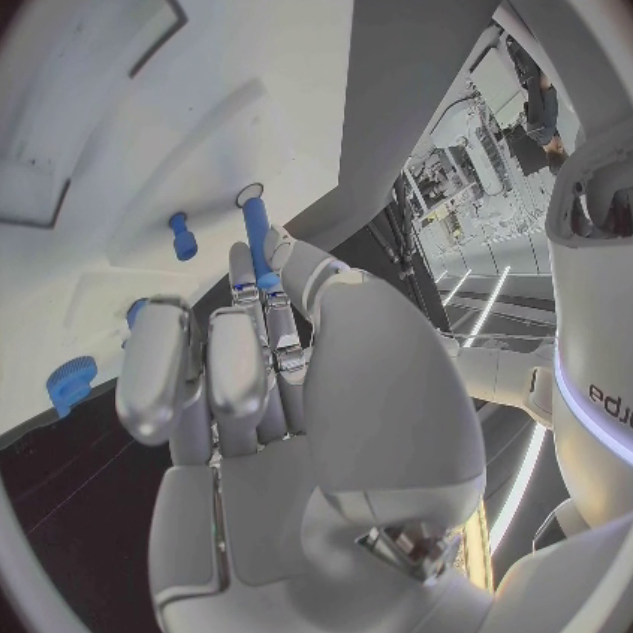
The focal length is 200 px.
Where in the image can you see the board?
(258, 60)

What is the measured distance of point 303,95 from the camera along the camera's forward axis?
83 millimetres

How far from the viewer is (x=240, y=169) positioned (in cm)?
10.4

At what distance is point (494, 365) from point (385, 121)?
409 mm

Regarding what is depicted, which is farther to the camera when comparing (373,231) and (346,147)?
(373,231)

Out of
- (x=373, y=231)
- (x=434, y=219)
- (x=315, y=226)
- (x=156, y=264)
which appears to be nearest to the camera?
(x=156, y=264)

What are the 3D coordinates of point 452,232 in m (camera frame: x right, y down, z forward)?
(2.396, -1.184, 2.954)

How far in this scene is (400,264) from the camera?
63.9 cm

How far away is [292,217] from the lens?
0.730ft

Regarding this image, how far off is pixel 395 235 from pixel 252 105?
68.5cm

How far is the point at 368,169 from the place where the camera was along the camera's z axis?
0.770ft

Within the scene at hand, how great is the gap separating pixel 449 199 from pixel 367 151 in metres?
3.36

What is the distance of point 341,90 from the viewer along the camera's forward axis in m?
0.09

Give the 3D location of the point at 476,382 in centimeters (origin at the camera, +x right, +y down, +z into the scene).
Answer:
(33.1, 11.1, 33.1)

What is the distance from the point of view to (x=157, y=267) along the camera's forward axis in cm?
11.9

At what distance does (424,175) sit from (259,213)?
3.82 metres

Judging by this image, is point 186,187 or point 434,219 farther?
point 434,219

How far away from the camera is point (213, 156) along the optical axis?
8.2 cm
